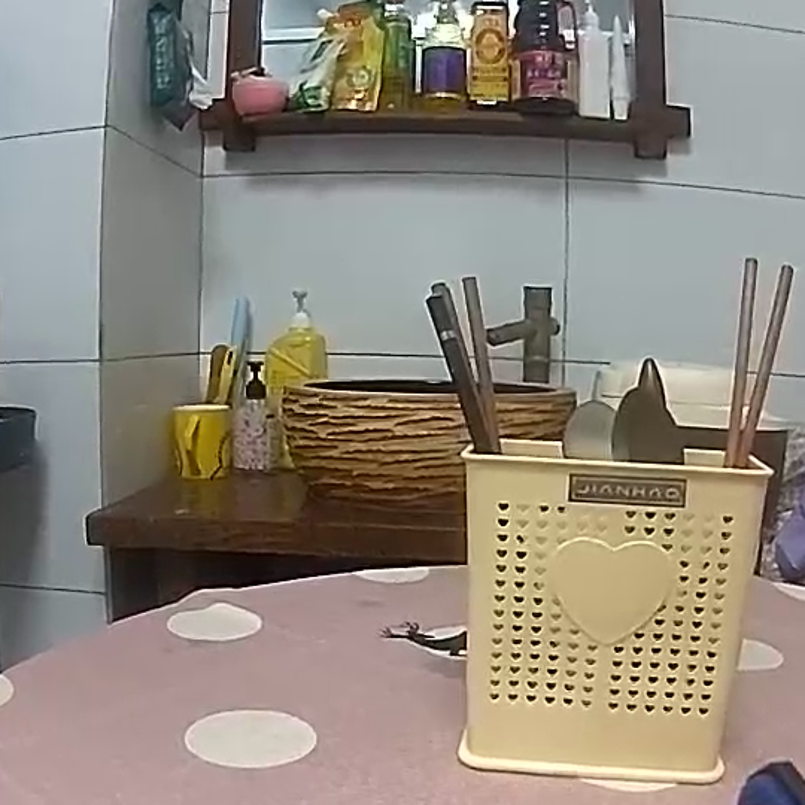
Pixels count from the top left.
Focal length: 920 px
> What would you say the width of the cream utensil holder at <607, 574> is?
~12.9 centimetres
> I need the actual distance from the woven basin at <383, 440> to the cream utensil holder at <607, 574>, not the on-screen one.
~66.7 centimetres
> Identify the one closer to the camera: the cream utensil holder at <607, 574> or the woven basin at <383, 440>.
the cream utensil holder
